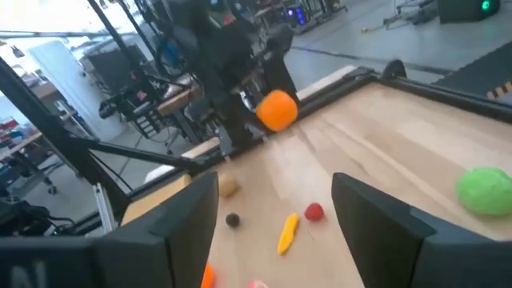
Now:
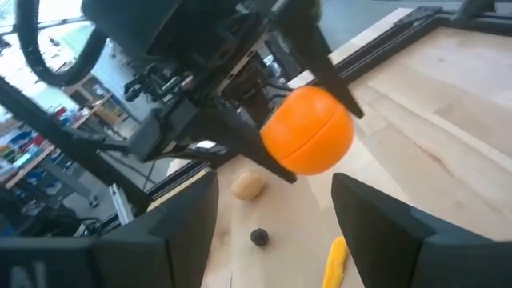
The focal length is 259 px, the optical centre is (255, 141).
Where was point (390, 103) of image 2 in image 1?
[335, 130]
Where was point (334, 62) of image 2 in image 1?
[299, 99]
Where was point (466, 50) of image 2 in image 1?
[386, 99]
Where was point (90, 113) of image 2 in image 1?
hidden
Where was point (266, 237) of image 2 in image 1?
[238, 220]
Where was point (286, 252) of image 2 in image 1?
[253, 230]
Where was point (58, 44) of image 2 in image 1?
[22, 55]
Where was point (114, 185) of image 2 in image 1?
[98, 183]
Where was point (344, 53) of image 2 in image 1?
[306, 93]
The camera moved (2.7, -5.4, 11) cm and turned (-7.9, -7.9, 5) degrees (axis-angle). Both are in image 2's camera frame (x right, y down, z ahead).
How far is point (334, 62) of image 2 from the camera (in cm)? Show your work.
In image 1: (299, 99)
Lens distortion: small
Corrected for the turn = (299, 99) rotated by (7.9, 7.9, -5) degrees = (333, 54)
Disparity in y = 54 - 62 = -8 px, too small to triangulate
Estimated depth ≈ 58.5 cm
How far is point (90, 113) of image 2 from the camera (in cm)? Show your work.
In image 1: hidden, so can't triangulate
Estimated depth ≈ 418.1 cm
